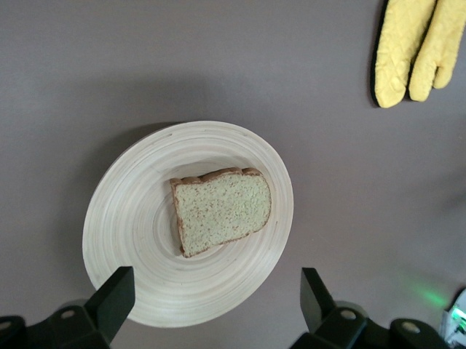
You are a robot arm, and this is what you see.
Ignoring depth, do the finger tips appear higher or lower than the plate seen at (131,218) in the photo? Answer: Lower.
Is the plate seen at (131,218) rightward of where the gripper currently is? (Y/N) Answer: N.
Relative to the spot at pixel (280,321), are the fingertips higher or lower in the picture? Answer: Higher.
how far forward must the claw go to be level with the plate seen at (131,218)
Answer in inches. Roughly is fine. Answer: 8 in.
